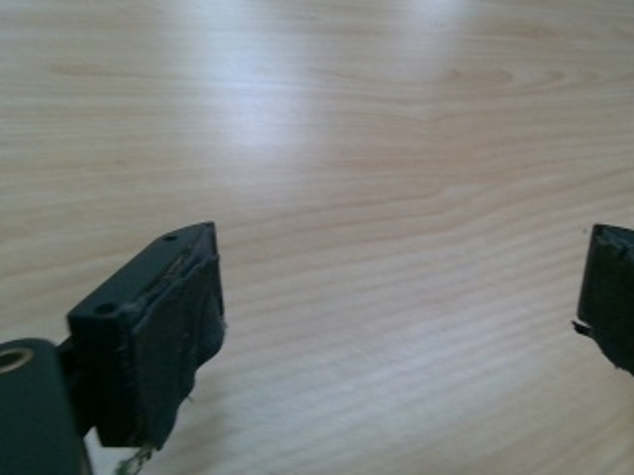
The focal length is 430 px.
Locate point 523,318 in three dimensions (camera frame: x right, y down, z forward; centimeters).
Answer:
(7.7, 3.0, 15.3)

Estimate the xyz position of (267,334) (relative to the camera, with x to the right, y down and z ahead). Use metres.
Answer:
(-0.015, 0.030, 0.134)

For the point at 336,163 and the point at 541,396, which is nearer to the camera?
the point at 541,396

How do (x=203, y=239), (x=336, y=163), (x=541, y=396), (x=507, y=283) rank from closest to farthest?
(x=203, y=239)
(x=541, y=396)
(x=507, y=283)
(x=336, y=163)

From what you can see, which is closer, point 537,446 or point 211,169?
point 537,446

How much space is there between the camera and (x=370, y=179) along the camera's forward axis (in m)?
0.186

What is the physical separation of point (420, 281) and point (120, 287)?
0.364 feet

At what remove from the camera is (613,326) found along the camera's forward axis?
0.078 m

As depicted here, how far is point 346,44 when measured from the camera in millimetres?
258

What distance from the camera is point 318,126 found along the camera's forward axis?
20.4 centimetres

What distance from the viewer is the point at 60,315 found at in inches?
5.05

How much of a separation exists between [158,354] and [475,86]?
0.821ft

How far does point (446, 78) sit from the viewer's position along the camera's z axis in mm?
256

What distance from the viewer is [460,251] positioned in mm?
169

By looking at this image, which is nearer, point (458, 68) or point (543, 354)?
point (543, 354)

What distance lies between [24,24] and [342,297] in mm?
196

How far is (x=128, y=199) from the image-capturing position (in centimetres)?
15.8

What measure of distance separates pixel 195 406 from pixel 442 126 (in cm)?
17.7

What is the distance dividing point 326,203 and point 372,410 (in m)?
0.081

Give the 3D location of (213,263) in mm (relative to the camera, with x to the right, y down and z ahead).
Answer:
(-21, 5, 91)

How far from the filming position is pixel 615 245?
0.252 feet

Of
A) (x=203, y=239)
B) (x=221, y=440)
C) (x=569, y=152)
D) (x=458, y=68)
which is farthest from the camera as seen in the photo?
(x=458, y=68)
